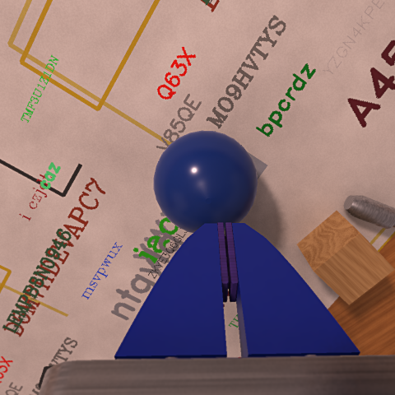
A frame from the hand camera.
distance from camera to the cube @ (344, 257)? (in centimeters) Roughly is fine.

21 centimetres

Roughly how far is the plug @ (376, 212) from the ball @ (205, 180) in the actual scene? (in centimeters) Roughly is fine.

12 centimetres

Is it the case that point (309, 81) lies farther from the camera than point (0, 279)? True or false?

false

